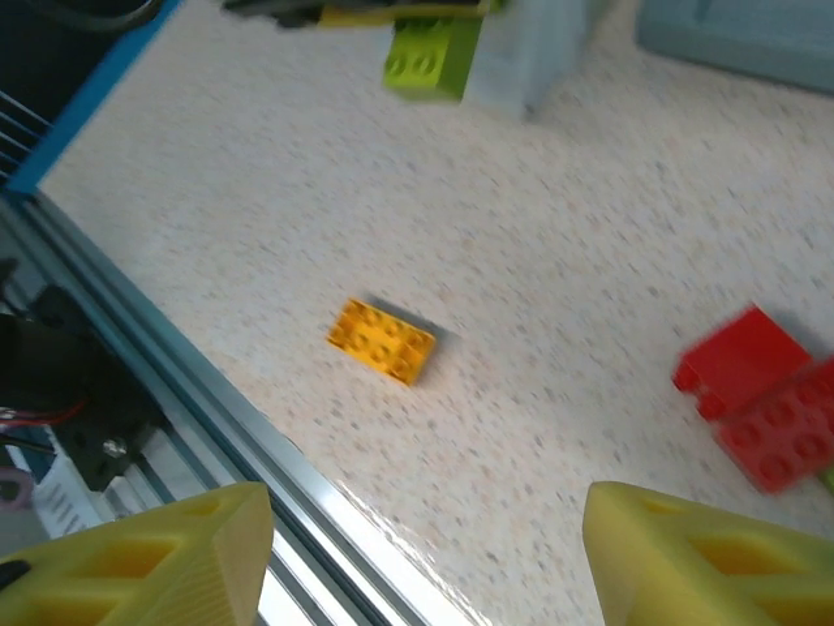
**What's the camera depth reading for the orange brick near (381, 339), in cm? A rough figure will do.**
29 cm.

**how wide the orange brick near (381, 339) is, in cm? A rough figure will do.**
3 cm.

